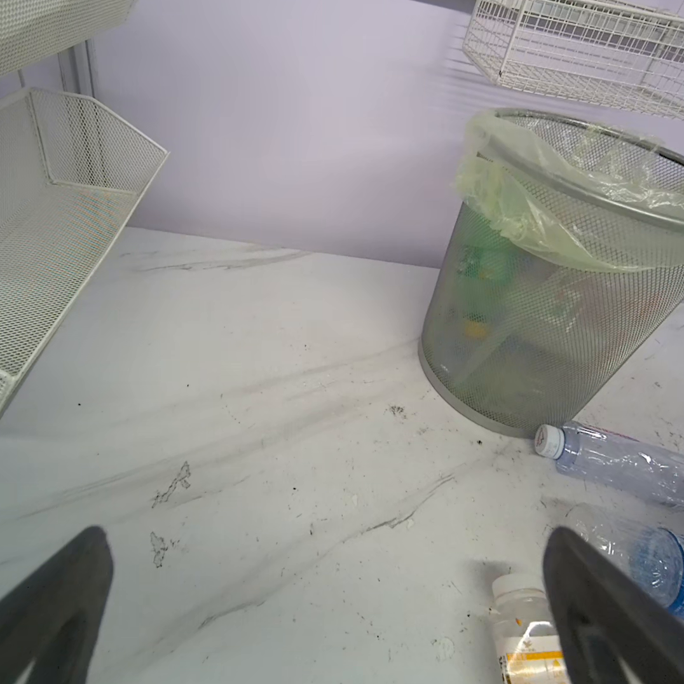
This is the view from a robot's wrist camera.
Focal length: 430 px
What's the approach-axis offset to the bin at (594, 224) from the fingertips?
That'd be 26.3 centimeters.

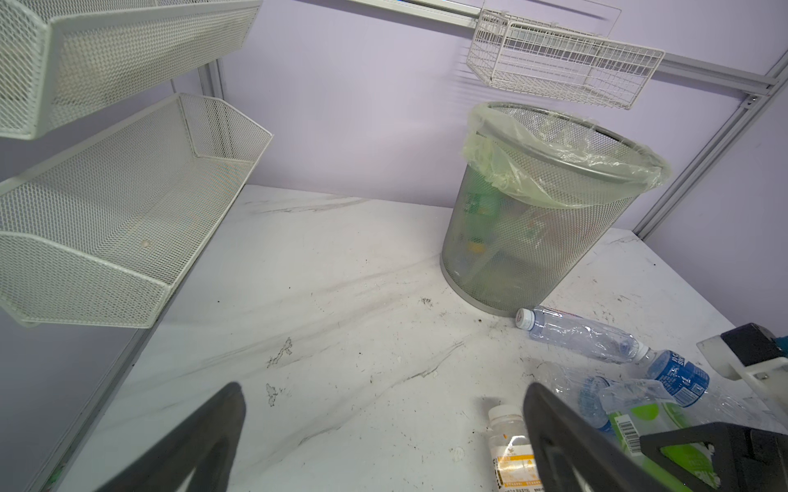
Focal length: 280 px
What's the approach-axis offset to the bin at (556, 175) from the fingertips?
That'd be 26.0 centimeters.

